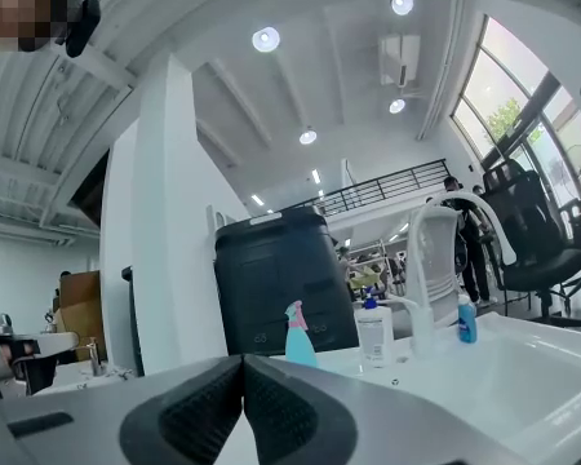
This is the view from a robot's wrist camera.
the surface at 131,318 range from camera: 0.86 m
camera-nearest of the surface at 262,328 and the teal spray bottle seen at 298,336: The teal spray bottle seen at 298,336
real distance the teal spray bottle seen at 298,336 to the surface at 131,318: 1.11 m
